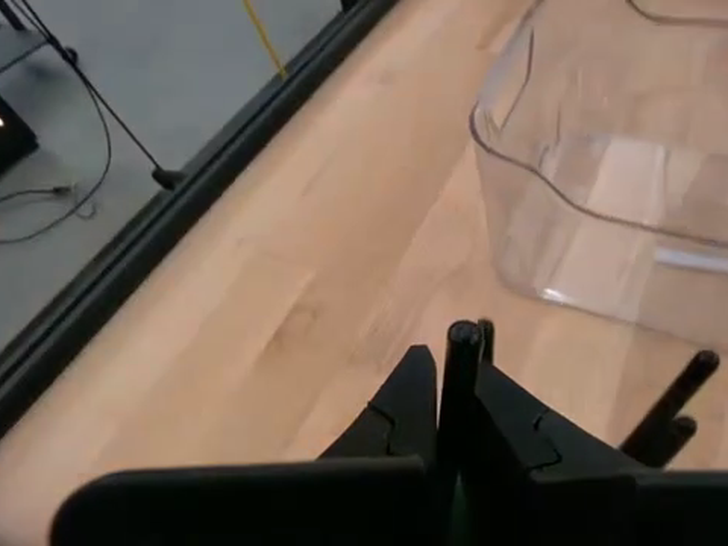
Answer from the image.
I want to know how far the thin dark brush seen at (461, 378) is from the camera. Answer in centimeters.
~8.7 centimeters
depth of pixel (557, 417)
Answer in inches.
~2.8 inches
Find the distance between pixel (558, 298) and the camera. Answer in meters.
~0.278 meters
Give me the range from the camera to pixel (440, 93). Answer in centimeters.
~41.6 centimeters
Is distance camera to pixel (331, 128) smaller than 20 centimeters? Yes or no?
no
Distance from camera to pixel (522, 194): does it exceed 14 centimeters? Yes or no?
yes
